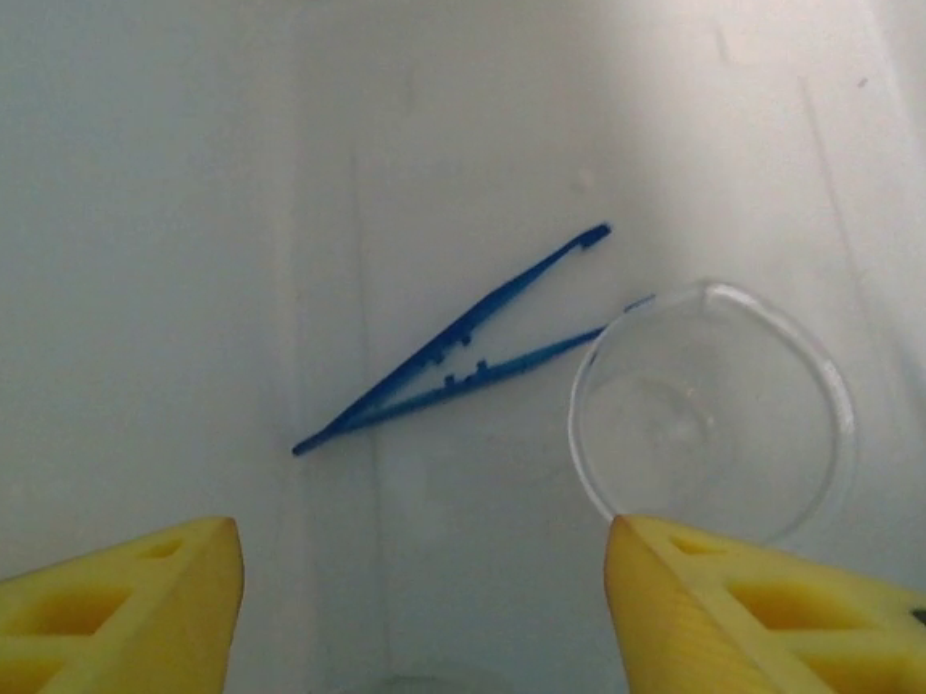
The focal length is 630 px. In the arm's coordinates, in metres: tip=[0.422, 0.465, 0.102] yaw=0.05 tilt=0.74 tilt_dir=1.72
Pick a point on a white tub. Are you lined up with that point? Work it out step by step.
White tub: pixel (214, 161)
Where the gripper would land if lowered straight down: (448, 521)
Gap right in the picture ≈ -0.073 m
Gap up in the picture ≈ 0.113 m
Picture right, in the arm's axes = (cos(yaw), sin(yaw)) = (cos(0.05), sin(0.05)) = (0.999, 0.050)
Picture up, in the arm's axes = (-sin(yaw), cos(yaw)) = (-0.050, 0.999)
Move = gap right × picture right + gap up × picture up = -0.073 × (0.999, 0.050) + 0.113 × (-0.050, 0.999) = (-0.079, 0.109) m
Target = tip + move = (0.422, 0.465) + (-0.079, 0.109) = (0.343, 0.574) m
Length of the move = √((-0.079)² + 0.109²) = 0.135 m
Lined up (within 0.02 m)? 0.135 ≥ 0.02, so no
